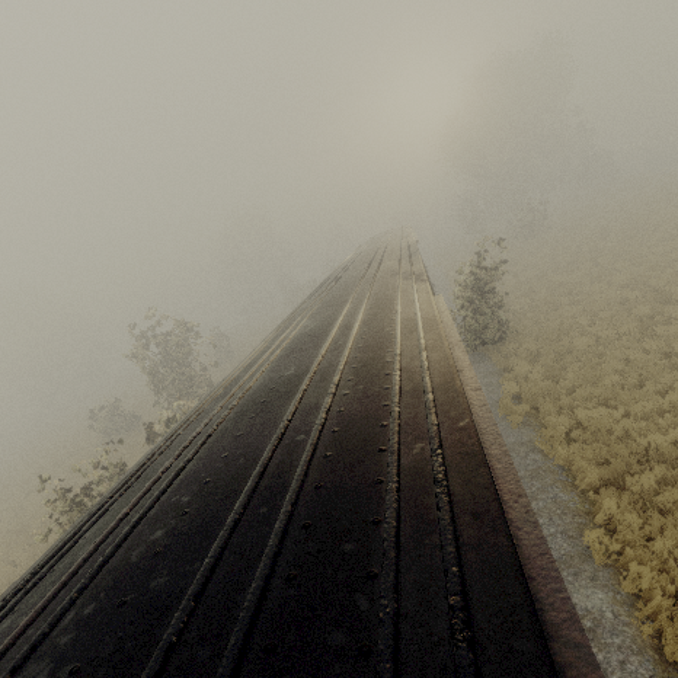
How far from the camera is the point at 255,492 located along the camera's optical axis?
2.64 m

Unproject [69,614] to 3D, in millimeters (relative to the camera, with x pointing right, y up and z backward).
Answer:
(-1329, -1358, -2160)

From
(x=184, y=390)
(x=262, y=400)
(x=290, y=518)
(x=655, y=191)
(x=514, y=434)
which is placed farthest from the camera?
(x=655, y=191)

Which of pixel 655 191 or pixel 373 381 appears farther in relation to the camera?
pixel 655 191

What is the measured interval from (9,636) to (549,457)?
1083cm

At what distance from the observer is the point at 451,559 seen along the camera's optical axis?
180 centimetres

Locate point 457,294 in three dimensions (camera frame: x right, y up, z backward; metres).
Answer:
(4.23, 1.56, -17.22)

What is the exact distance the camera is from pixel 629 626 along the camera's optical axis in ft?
21.2

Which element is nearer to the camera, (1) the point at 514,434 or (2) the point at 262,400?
(2) the point at 262,400

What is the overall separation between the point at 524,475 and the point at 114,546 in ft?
31.1

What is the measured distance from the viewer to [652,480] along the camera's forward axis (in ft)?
28.5

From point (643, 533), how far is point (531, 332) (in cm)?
1101

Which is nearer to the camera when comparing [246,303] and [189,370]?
[189,370]

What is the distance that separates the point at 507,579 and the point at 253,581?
99 centimetres

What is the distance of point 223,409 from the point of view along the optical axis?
478 cm

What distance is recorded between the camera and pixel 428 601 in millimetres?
1659

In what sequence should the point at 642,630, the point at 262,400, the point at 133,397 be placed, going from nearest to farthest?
the point at 262,400
the point at 642,630
the point at 133,397

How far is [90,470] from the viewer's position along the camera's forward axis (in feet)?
83.8

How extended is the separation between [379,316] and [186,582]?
4641mm

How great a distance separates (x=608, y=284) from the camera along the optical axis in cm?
2045

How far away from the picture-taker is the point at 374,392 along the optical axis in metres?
3.70

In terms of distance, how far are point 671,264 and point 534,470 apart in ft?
47.6
